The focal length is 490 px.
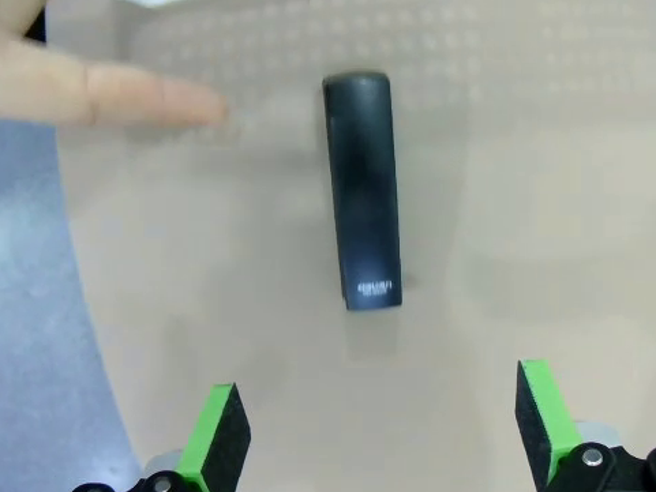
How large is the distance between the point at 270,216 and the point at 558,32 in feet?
0.642

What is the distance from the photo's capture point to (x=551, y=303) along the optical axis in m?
0.273

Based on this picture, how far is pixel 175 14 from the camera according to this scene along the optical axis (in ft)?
0.809

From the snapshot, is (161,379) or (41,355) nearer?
(161,379)

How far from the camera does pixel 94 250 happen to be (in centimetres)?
27.1

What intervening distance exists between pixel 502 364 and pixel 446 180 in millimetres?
116

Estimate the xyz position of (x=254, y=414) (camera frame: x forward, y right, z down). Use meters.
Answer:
(0.288, -0.045, 0.103)

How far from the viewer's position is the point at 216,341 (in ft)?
0.918

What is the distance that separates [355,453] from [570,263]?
0.176m

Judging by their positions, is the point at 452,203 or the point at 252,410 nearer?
the point at 452,203

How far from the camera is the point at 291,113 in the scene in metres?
0.256

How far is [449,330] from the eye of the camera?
0.276m

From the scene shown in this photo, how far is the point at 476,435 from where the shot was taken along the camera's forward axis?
0.948 ft

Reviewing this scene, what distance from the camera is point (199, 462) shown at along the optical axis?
10.4 cm

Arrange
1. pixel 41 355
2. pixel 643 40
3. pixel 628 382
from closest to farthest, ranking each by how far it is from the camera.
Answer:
1. pixel 643 40
2. pixel 628 382
3. pixel 41 355

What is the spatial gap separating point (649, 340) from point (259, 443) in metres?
0.264

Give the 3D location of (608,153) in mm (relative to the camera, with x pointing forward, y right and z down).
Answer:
(256, 165, -55)

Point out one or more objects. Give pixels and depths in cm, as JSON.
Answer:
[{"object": "stapler", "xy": [363, 188], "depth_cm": 21.2}]
